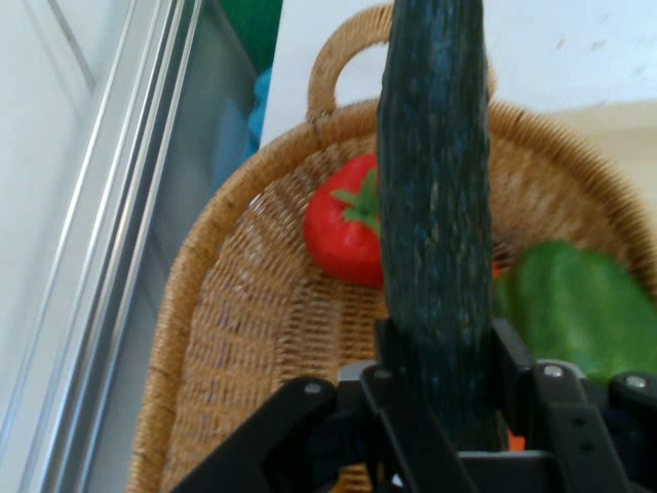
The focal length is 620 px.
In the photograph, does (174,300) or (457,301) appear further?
(174,300)

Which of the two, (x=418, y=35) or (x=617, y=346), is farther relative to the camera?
(x=617, y=346)

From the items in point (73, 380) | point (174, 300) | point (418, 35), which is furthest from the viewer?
point (73, 380)

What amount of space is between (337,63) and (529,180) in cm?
12.9

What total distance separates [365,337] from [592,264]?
0.465ft

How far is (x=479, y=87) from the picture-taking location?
0.504 feet

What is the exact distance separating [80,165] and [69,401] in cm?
20.7

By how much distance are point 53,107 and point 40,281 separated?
15.9 cm

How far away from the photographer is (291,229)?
404mm

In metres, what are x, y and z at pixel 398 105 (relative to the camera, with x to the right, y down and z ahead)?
(0.018, -0.035, 0.156)

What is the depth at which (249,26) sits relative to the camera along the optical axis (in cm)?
76.2

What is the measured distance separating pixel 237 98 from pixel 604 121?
48.7 centimetres

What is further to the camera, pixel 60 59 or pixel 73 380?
pixel 60 59

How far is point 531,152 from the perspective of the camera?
1.158ft

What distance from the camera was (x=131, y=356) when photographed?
0.55 m

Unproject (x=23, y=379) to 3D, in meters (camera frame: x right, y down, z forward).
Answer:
(-0.233, 0.102, 0.477)

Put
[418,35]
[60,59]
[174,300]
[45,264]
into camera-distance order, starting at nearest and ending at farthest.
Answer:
[418,35] < [174,300] < [45,264] < [60,59]

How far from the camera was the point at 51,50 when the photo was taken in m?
0.56

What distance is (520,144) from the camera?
1.159ft

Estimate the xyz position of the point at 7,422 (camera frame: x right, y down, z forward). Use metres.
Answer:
(-0.238, 0.131, 0.465)

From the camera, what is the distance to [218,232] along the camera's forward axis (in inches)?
14.53

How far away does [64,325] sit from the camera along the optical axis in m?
0.49

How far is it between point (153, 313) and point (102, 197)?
12.4 cm
